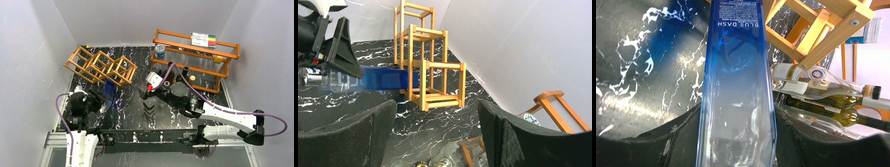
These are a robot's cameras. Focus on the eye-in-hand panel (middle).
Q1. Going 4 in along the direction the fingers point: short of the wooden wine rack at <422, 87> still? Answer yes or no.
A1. yes

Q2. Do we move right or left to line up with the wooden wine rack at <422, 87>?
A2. left

